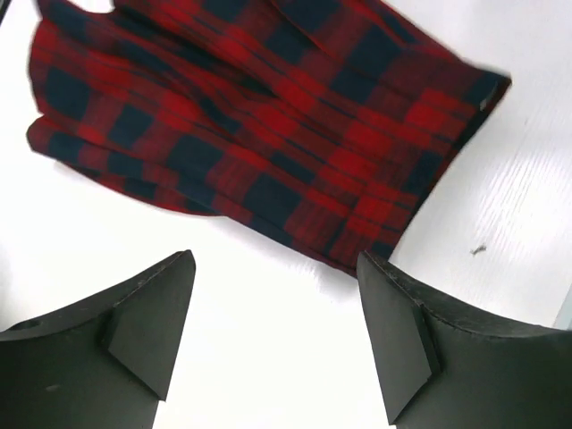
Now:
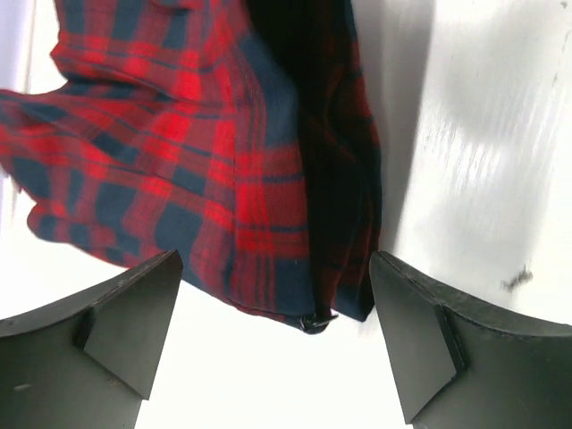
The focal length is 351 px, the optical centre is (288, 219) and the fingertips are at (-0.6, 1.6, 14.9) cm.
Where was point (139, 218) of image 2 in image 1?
[229, 177]
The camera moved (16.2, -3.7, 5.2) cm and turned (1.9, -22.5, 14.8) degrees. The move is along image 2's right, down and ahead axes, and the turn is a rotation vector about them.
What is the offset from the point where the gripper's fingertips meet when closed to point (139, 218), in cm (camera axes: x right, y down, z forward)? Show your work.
In image 1: (229, 177)
Lens distortion: small
Without the rotation = (229, 177) rotated by (-1.9, 22.5, -14.8) degrees = (360, 187)
Disparity in x = 360 - 139 = 221 px
Pixels from centre = 360 - 288 = 72 px
Depth = (focal length × move right - pixels from centre × move ahead) / disparity = (351 × 16.2 - 72 × 5.2) / 221 = (5686.2 - 374.4) / 221 = 5311.8 / 221 = 24.0 cm
Right of the camera = (x - centre x) × depth / focal length = (139 - 288) × 24.0 / 351 = -10.2 cm
Down from the camera = (y - centre y) × depth / focal length = (218 - 219) × 24.0 / 351 = -0.1 cm
From the fingertips = (right, down, depth) - fingertips = (-10.2, -0.1, 24.0) - (-0.6, 1.6, 14.9) = (-9.6, -1.7, 9.1) cm
Is that point where the fingertips would close? no
